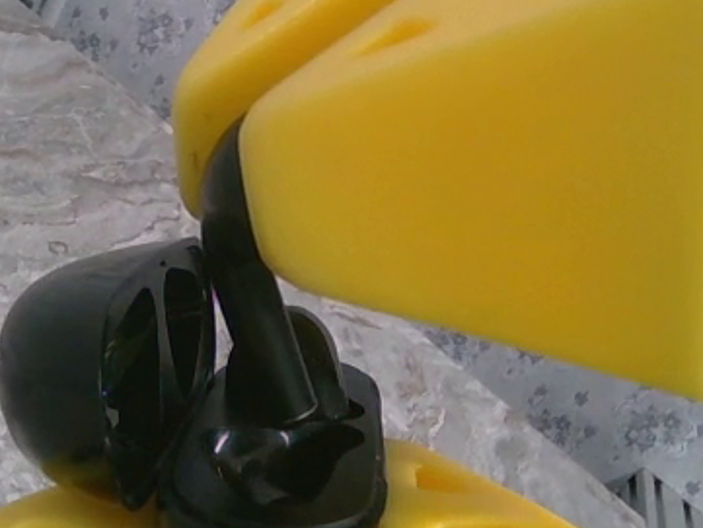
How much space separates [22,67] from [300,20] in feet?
1.947

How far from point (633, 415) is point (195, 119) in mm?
702

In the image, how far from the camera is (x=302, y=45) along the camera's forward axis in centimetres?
7.2

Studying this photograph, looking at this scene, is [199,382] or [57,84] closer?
[199,382]

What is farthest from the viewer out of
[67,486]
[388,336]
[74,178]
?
[388,336]

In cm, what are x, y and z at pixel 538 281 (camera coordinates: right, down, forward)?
(1.3, 0.1, 5.5)

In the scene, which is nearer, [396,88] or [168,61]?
[396,88]

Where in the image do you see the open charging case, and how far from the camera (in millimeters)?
(273, 480), 73 millimeters

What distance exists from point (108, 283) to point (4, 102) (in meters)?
0.528

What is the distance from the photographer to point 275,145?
60 millimetres

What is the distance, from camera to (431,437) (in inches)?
21.72

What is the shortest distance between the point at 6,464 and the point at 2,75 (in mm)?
353

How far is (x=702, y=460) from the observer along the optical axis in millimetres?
706

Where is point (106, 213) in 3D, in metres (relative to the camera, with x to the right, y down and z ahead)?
(-0.168, -0.034, 0.506)

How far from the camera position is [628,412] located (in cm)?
71.1

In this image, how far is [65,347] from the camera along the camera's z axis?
0.222 feet

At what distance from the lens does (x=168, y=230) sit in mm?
538

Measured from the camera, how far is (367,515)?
0.070 meters
